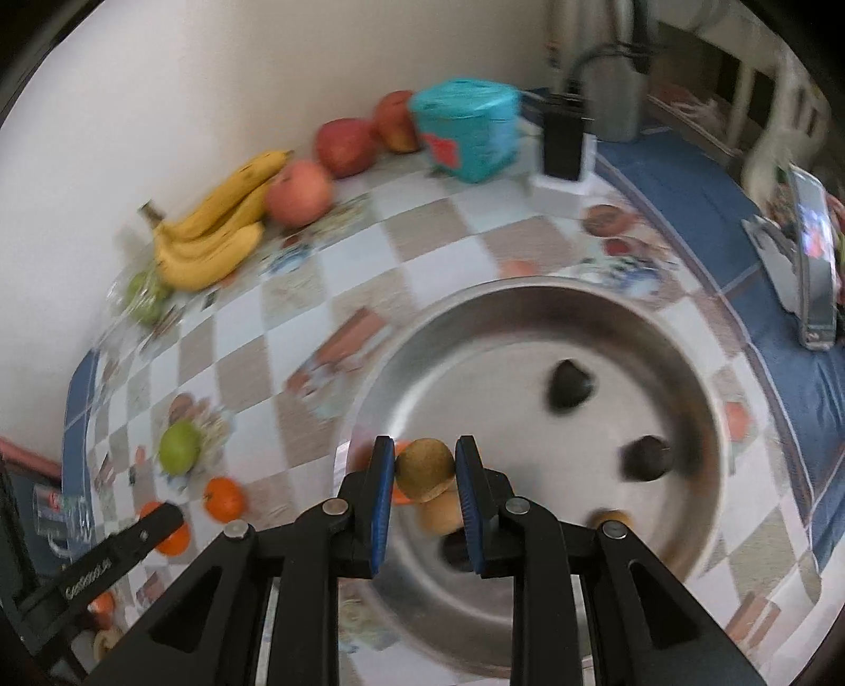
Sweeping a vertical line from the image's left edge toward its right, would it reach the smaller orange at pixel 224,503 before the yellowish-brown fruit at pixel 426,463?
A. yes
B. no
A
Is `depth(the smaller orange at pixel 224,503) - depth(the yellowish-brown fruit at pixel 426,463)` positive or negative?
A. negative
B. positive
B
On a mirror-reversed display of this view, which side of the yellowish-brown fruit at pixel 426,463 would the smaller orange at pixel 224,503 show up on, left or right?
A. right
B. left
A
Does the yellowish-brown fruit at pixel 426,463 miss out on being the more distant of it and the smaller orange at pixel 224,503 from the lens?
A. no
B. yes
B
